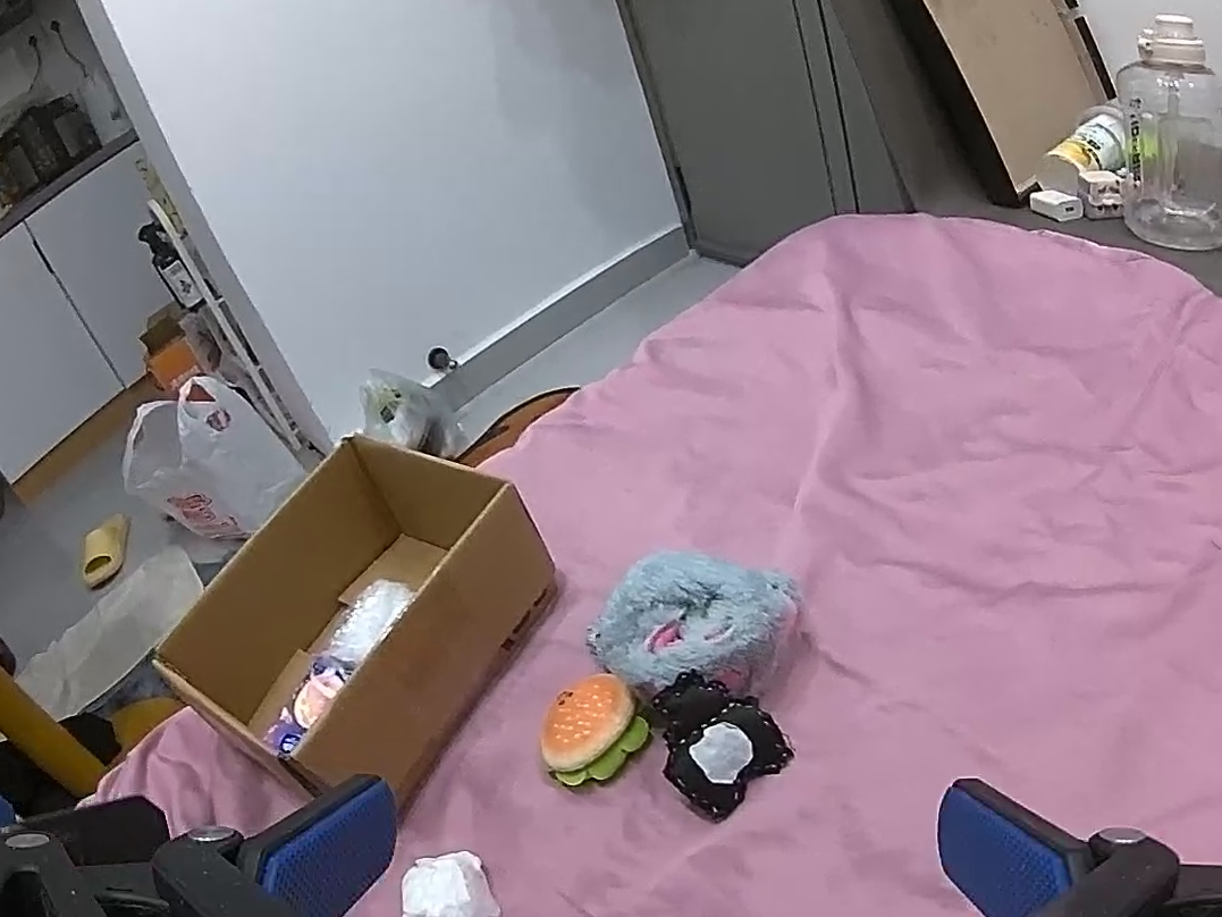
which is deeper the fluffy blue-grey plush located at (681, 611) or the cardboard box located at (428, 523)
The cardboard box.
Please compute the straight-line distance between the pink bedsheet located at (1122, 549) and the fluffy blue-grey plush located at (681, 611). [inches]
9.5 inches.
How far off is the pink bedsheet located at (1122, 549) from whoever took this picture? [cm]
40.9 centimeters.
